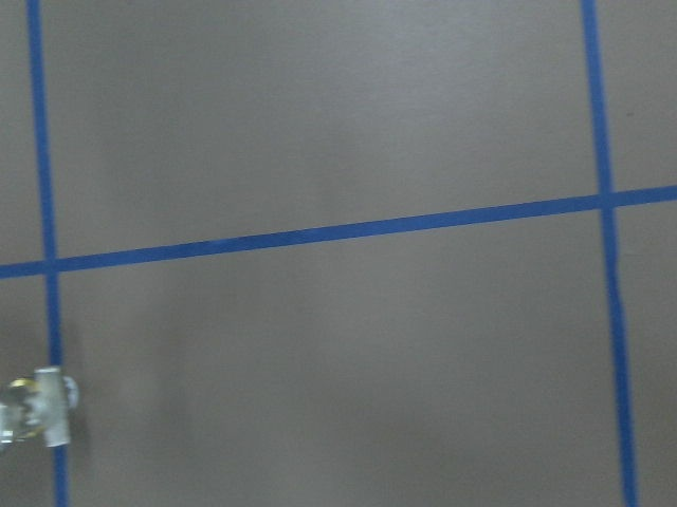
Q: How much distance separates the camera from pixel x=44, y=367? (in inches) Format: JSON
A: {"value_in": 13.9}
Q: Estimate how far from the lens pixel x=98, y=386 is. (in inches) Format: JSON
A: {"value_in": 13.8}
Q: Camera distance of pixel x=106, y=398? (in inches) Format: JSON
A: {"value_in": 13.8}
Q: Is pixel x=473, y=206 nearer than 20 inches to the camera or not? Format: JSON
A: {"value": true}
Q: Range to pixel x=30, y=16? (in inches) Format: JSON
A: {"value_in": 14.3}
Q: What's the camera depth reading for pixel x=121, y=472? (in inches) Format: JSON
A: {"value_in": 13.7}
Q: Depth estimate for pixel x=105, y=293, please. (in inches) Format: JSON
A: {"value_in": 13.9}
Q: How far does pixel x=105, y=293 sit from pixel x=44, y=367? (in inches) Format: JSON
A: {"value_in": 2.7}
